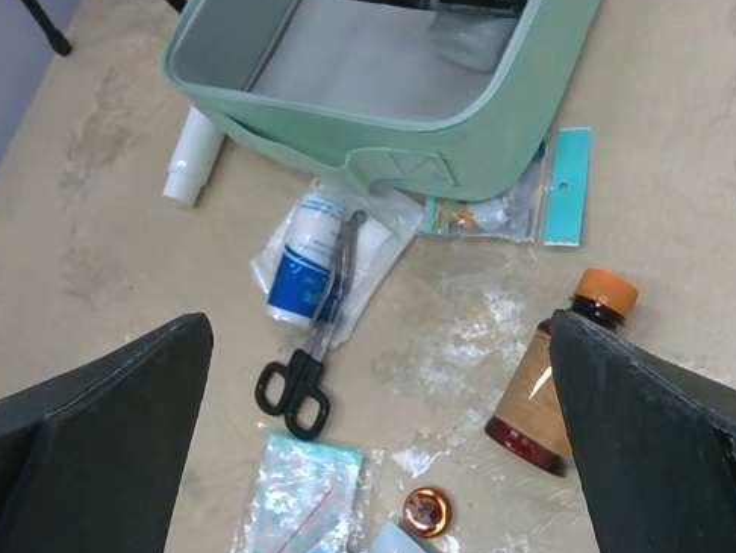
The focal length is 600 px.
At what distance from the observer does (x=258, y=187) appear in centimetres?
45.8

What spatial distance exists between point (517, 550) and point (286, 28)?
400mm

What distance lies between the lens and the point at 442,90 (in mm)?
392

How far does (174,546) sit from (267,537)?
0.079m

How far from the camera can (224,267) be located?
45.0 cm

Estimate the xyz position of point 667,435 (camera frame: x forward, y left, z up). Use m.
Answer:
(0.088, -0.045, -0.024)

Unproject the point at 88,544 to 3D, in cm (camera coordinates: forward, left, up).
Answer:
(9.2, 4.2, -4.0)

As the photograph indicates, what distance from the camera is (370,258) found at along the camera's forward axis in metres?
0.378

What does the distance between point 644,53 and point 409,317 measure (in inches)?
8.44

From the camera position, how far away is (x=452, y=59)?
1.220ft

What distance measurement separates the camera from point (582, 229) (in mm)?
333

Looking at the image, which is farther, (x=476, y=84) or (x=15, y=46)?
(x=15, y=46)

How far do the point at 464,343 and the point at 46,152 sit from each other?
0.489 m

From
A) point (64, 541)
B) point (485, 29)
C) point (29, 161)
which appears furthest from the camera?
point (29, 161)

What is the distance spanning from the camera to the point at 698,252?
12.05 inches

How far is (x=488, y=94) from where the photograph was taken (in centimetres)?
28.3

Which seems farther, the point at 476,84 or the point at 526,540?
the point at 476,84

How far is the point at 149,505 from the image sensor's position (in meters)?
0.115

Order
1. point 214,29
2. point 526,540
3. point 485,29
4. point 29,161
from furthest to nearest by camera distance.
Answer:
point 29,161
point 214,29
point 485,29
point 526,540

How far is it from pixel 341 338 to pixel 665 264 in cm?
19.4

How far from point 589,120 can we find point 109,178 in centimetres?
41.6

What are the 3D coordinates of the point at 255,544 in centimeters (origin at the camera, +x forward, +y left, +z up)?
(36.4, 6.8, -16.1)

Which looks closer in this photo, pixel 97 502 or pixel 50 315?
pixel 97 502
